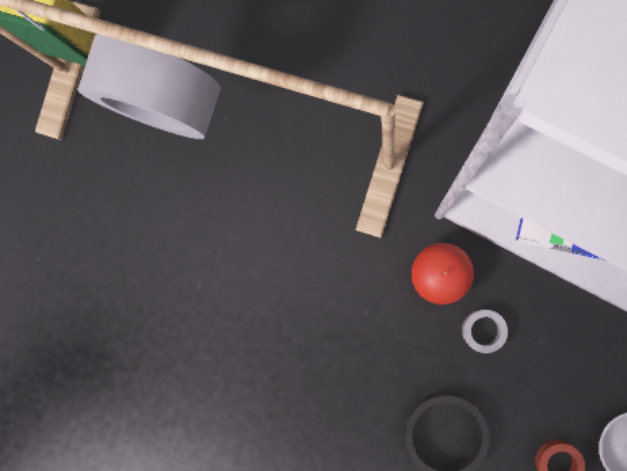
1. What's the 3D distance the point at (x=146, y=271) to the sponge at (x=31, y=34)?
10.7 in
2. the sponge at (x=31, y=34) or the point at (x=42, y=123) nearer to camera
the sponge at (x=31, y=34)
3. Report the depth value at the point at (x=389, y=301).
27.3 in
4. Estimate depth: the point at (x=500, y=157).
18.7 in
